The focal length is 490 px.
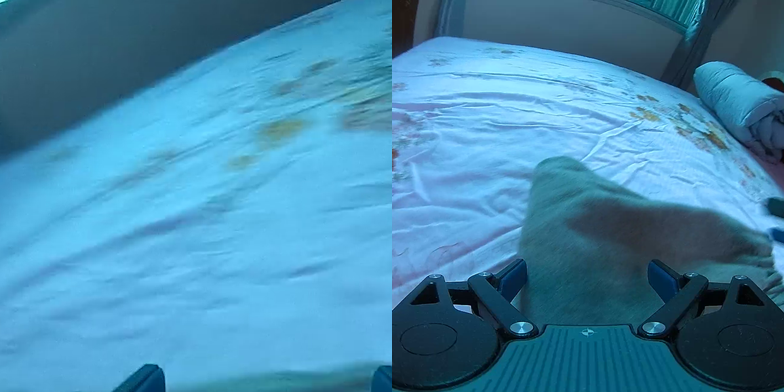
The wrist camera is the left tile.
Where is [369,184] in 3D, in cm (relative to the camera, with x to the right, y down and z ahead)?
(14.7, -1.2, 39.8)

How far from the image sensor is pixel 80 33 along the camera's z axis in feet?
5.34

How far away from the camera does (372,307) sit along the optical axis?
0.29 m

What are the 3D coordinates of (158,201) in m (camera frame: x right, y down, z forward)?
(-0.046, 0.005, 0.589)

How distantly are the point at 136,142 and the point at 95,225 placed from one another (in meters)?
0.26

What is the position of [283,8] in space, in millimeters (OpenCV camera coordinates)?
(270, -634, 1539)

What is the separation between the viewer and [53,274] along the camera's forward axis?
574mm

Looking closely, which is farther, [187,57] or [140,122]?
[187,57]

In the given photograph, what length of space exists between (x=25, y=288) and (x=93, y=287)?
0.15m

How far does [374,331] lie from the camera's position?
0.27 meters

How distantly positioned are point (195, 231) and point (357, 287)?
20.4 cm

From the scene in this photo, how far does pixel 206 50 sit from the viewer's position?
1618 millimetres

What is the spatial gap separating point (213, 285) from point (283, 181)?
0.445 ft

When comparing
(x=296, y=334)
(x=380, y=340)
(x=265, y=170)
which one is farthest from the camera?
(x=265, y=170)

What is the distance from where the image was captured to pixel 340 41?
79.2cm

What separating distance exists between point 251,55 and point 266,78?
0.20m

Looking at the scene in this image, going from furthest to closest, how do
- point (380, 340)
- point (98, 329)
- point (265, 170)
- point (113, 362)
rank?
point (265, 170)
point (98, 329)
point (113, 362)
point (380, 340)

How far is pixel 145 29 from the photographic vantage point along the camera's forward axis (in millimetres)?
1606

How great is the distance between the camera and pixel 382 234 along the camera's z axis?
1.116 ft

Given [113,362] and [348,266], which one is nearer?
[348,266]

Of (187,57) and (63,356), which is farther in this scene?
(187,57)

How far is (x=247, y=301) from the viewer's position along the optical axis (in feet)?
1.19

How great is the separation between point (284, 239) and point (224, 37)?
132.5cm
